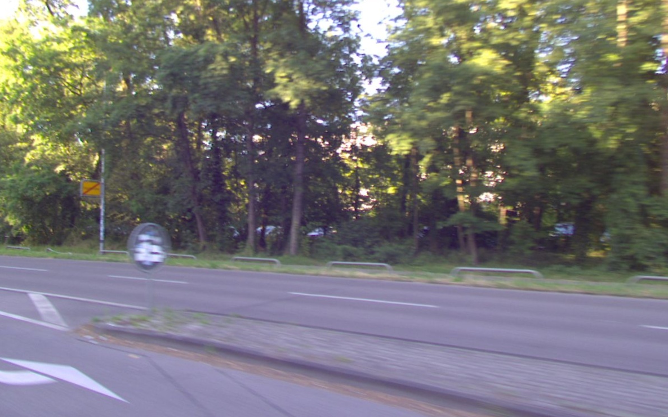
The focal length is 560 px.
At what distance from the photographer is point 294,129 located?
2255 centimetres

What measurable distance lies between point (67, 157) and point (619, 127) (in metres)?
24.7

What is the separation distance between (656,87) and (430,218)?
18.2m

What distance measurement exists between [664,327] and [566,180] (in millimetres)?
10651

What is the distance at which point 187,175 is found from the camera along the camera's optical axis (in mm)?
25404

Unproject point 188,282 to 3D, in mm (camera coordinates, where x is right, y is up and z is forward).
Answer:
(-3536, -1762, 13383)

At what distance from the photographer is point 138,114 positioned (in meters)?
20.0

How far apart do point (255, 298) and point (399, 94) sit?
427 inches

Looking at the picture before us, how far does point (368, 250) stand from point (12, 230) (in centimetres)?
2213

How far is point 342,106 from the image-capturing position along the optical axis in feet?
75.4

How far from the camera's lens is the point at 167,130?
27898 mm

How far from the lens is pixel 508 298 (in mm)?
10679

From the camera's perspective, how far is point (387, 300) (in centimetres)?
1035

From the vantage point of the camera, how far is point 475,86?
1446cm

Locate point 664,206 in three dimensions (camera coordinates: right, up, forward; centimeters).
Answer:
(837, 5, 1530)

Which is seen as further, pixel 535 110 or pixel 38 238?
pixel 38 238

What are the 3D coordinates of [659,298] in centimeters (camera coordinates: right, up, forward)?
(569, -154, 1052)

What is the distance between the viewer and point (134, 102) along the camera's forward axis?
23.6m

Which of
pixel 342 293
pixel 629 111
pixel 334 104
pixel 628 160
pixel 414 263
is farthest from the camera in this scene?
pixel 334 104

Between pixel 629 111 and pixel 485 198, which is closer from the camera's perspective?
pixel 629 111

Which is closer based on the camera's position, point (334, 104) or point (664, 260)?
point (664, 260)

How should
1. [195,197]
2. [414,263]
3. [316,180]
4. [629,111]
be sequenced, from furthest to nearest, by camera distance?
[316,180], [195,197], [414,263], [629,111]

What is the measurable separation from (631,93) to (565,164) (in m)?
5.45
